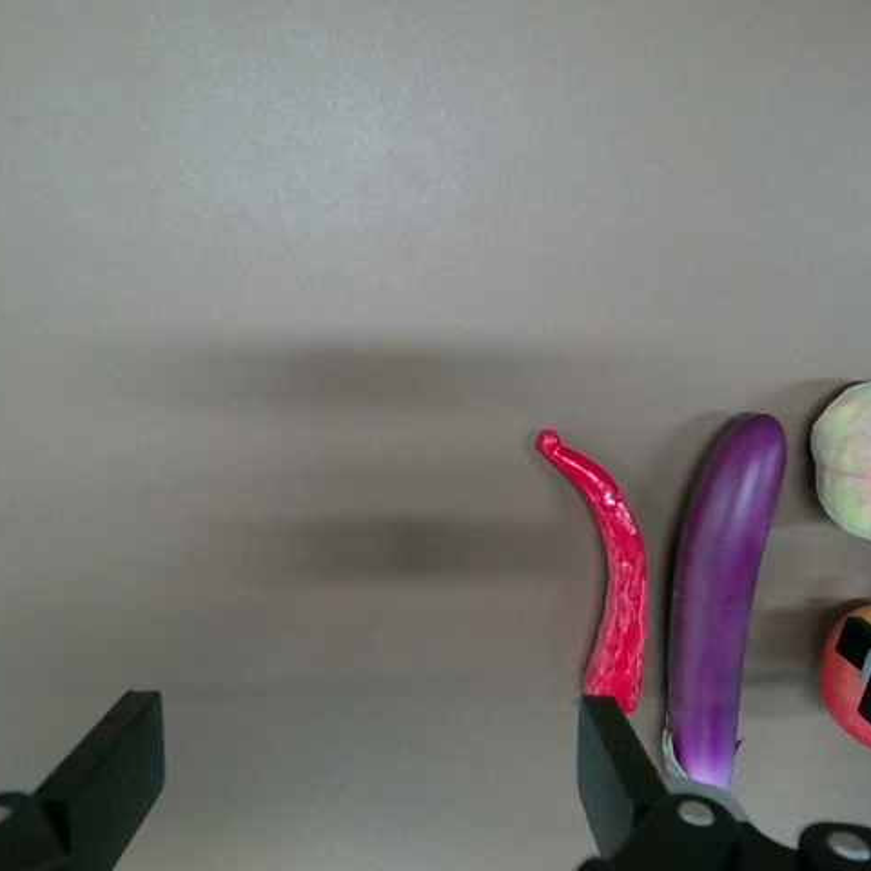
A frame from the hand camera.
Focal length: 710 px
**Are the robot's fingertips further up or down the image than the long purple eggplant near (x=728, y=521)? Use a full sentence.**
The robot's fingertips are further down in the image.

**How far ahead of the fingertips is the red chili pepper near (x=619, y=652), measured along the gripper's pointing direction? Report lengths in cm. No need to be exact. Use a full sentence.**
In the pointing direction, the distance still to close between the jaws and the red chili pepper near (x=619, y=652) is 19 cm.

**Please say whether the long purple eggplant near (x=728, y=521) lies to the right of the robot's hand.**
yes

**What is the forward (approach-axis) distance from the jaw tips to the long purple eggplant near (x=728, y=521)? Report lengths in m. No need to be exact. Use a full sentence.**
For the fingertips to be even with the long purple eggplant near (x=728, y=521), the arm must advance 0.17 m.

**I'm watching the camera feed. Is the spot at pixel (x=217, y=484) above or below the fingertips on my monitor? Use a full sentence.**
The spot at pixel (x=217, y=484) appears above the fingertips in the photo.

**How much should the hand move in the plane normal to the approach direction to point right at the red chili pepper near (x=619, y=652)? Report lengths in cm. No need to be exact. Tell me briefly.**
It's 11 cm to the right and 6 cm down.

